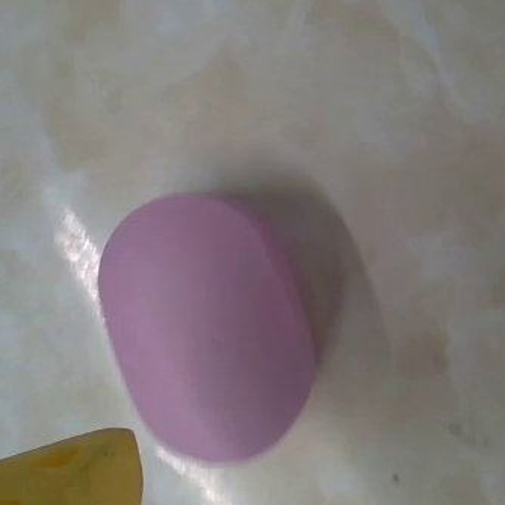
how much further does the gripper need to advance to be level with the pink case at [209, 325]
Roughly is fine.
3 centimetres
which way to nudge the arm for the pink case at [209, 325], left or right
left
